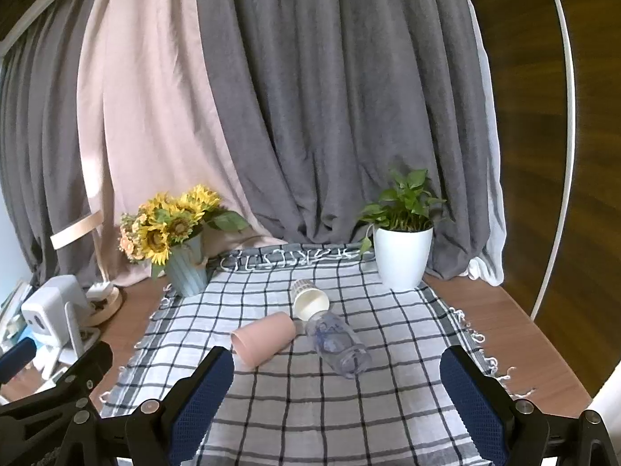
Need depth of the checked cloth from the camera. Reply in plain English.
Looking through the camera, the checked cloth is about 332 millimeters away.
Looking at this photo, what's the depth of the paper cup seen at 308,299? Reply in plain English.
From the lens, the paper cup seen at 308,299 is about 543 millimeters away.
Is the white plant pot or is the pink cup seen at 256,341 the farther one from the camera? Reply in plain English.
Comparing the pink cup seen at 256,341 and the white plant pot, the more distant object is the white plant pot.
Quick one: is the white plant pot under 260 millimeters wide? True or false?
true
